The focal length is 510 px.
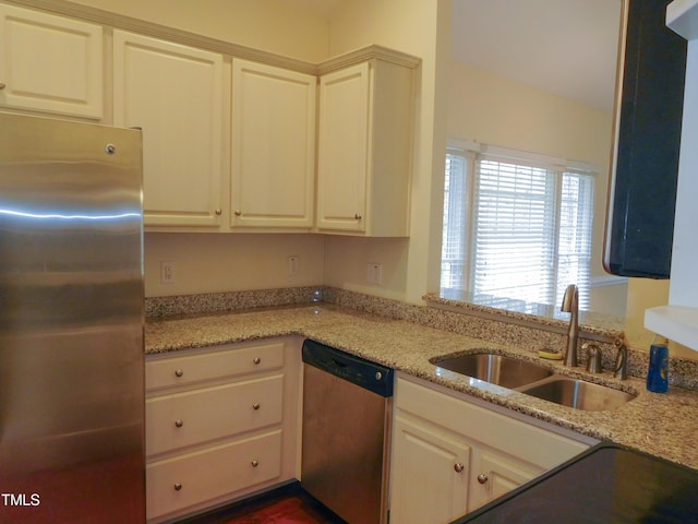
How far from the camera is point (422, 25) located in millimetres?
2594

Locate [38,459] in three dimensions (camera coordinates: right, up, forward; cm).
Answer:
(-103, -65, 170)

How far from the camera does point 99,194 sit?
5.64 ft

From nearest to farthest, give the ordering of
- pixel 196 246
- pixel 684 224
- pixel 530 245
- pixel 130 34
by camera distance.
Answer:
pixel 684 224, pixel 130 34, pixel 196 246, pixel 530 245

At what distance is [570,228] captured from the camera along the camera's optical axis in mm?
4906

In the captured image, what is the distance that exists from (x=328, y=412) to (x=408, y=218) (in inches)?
41.8

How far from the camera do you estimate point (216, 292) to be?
286cm

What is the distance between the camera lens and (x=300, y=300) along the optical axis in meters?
3.19

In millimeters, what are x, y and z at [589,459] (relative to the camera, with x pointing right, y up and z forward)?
(559, -458, 1189)

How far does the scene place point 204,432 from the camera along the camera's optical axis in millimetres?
2240

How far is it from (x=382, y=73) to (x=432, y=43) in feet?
1.03

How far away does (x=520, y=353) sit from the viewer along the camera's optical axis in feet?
6.93

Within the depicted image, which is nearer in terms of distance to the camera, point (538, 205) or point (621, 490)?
point (621, 490)

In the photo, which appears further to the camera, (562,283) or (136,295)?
(562,283)

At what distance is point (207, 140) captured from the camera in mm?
2434

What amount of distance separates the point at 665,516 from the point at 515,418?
0.65m

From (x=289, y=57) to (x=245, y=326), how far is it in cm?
143

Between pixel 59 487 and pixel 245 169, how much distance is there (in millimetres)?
1556

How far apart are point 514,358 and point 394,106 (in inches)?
53.0

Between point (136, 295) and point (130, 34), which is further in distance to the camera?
point (130, 34)

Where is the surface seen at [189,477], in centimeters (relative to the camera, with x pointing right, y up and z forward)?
(-69, -94, 222)

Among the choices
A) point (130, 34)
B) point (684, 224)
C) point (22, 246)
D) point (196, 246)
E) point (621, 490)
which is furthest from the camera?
point (196, 246)

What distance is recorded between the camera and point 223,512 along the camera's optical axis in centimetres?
239
